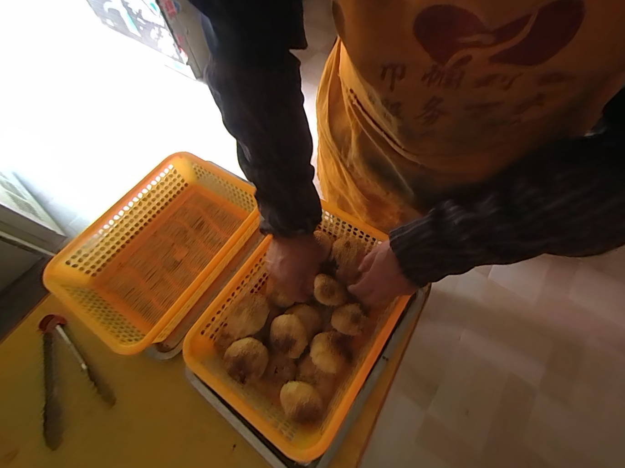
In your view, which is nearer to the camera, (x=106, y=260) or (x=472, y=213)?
(x=472, y=213)

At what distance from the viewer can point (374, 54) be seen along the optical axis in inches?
8.88

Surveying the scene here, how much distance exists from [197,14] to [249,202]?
1.66m

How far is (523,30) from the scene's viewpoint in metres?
0.15

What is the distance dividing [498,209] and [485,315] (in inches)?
44.96

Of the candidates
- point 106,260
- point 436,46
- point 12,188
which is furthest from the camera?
point 12,188

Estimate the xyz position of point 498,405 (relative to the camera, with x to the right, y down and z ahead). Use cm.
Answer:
(66.8, 61.8, 100.5)

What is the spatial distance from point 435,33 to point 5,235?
158.0 cm

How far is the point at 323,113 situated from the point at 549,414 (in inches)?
56.37

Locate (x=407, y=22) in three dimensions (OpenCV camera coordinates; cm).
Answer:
(6.0, -13.3, 17.6)

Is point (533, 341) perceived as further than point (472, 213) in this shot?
Yes

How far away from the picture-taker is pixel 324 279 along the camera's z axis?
505mm

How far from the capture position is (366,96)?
331 millimetres

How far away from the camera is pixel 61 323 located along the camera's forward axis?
1.829 ft

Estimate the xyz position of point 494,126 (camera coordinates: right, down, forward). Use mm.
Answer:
(178, -105, 273)

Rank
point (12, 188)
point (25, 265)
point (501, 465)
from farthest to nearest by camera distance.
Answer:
point (12, 188)
point (25, 265)
point (501, 465)

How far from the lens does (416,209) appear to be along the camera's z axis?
0.44 meters

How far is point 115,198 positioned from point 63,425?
2.24 meters

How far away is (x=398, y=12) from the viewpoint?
0.17m

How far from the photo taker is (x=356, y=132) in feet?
1.38

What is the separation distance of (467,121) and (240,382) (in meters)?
0.46

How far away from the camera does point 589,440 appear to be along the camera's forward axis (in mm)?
1050

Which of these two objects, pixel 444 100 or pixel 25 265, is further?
pixel 25 265
